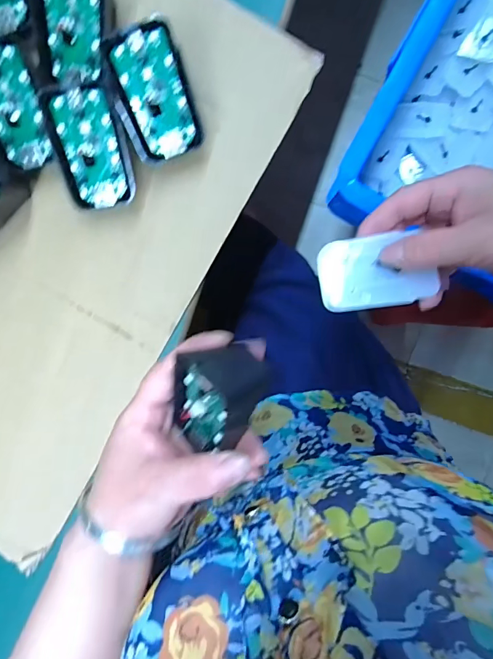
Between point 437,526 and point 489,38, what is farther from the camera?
point 489,38

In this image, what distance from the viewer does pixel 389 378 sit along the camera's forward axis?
460 millimetres

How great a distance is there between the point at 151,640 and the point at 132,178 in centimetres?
27.2

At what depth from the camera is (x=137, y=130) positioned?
0.834 ft

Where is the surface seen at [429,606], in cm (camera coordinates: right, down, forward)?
(8.4, 12.8, 18.8)

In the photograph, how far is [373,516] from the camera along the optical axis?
22.4cm

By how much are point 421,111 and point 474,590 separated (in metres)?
0.49

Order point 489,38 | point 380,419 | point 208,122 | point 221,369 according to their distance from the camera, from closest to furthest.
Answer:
point 221,369 → point 208,122 → point 380,419 → point 489,38

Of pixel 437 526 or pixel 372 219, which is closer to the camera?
pixel 437 526

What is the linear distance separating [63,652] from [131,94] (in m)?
0.34

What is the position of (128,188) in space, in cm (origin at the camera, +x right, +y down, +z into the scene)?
(-7.6, -9.1, 26.5)

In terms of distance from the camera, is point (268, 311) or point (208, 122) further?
point (268, 311)

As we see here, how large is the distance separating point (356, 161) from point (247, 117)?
0.15m

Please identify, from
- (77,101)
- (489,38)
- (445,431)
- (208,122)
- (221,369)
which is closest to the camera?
(221,369)

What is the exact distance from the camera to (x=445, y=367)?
1.08 metres

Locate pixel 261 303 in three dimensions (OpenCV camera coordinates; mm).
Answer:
(18, -31, 485)

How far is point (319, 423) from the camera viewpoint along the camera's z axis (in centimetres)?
35.2

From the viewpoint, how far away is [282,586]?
21.2 centimetres

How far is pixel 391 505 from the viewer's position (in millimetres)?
226

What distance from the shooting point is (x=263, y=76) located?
267mm

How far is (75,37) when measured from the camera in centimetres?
24.9

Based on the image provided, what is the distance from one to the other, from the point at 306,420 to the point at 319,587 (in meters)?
0.16
